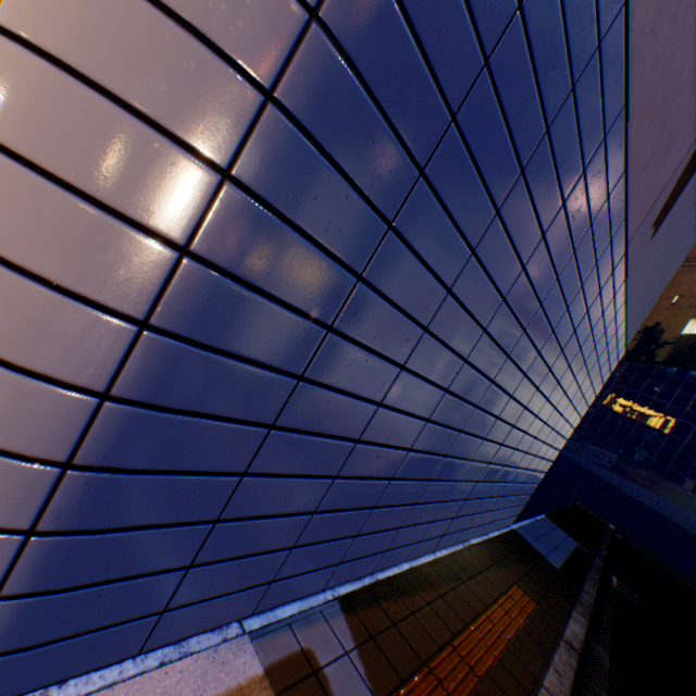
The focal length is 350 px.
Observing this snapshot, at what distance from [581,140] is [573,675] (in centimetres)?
523

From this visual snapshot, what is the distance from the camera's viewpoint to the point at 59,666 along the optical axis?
1.50m

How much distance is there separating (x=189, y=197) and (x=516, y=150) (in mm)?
1824

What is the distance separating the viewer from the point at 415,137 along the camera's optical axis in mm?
1494

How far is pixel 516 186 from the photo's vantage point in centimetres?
213

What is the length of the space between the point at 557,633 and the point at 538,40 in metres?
6.06

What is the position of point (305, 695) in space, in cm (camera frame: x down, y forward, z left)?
(208, 208, 26)

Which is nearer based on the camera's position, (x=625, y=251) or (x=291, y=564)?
(x=291, y=564)

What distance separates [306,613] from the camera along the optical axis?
2.62 meters

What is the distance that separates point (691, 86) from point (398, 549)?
17.6ft

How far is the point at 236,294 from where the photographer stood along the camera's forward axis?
128 cm

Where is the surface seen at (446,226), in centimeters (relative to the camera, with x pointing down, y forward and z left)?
(-65, 188, -53)

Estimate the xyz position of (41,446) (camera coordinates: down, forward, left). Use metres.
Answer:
(0.32, 1.13, 0.99)

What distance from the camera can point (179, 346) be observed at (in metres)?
1.24

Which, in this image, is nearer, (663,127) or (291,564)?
(291,564)

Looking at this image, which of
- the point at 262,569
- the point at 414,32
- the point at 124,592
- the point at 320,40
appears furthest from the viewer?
the point at 262,569

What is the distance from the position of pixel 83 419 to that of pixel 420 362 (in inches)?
70.4

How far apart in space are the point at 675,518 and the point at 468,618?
352 feet

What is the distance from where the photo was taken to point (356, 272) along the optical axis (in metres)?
1.61

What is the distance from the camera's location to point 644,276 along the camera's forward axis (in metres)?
5.56

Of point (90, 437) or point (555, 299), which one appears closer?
point (90, 437)

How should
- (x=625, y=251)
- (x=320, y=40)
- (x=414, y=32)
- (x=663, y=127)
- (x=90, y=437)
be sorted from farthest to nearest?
(x=625, y=251), (x=663, y=127), (x=414, y=32), (x=90, y=437), (x=320, y=40)

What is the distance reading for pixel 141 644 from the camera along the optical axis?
5.81 ft
